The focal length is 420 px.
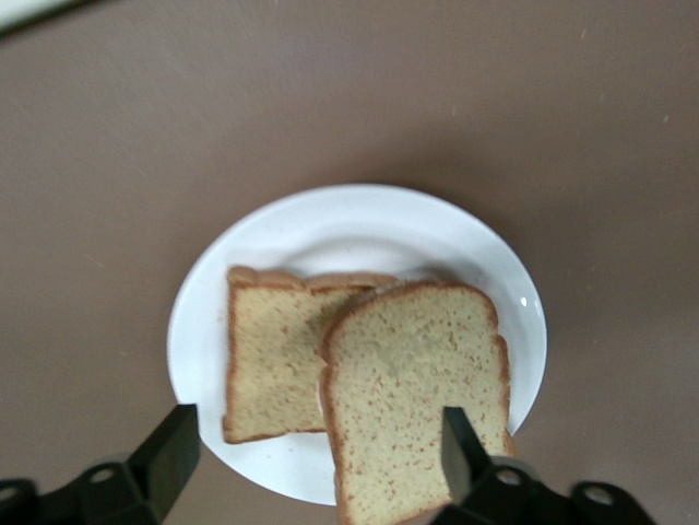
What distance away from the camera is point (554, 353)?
291 mm

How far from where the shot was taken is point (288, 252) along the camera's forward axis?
0.791 feet

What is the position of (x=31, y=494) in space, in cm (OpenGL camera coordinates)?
(-7.7, -5.5, -10.1)

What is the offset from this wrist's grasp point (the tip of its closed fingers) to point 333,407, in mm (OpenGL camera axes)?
(1, -15, -58)

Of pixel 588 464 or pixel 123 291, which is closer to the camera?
pixel 123 291

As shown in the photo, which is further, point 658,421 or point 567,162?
point 658,421

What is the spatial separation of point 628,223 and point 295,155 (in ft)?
0.677

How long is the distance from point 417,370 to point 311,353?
0.207ft

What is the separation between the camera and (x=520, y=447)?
0.320 meters

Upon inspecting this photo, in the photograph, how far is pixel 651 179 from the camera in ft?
0.814

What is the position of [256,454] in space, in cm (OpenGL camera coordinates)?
(-6.4, -12.6, -27.9)

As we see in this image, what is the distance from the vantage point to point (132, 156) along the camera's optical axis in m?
0.238

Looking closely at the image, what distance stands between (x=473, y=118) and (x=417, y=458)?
0.638 ft

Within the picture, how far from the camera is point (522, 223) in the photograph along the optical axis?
257 millimetres

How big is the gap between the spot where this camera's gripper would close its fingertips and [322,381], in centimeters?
5.7

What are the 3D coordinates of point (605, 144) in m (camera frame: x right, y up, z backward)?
(0.146, 0.069, -0.241)

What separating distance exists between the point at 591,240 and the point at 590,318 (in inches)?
2.22

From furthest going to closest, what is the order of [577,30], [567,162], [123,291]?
[123,291]
[567,162]
[577,30]

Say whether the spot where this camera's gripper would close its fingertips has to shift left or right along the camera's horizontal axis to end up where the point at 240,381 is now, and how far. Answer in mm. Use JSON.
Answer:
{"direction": "left", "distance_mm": 54}

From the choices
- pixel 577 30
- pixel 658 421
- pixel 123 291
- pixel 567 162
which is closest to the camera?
pixel 577 30

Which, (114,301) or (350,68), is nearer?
(350,68)

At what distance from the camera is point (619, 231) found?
259 mm

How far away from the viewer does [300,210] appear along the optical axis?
0.219 m

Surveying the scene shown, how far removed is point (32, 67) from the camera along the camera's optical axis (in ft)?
0.726

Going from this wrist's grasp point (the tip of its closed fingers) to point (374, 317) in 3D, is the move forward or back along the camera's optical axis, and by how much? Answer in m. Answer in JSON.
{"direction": "forward", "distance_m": 0.059}

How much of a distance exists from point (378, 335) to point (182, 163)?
0.147 meters
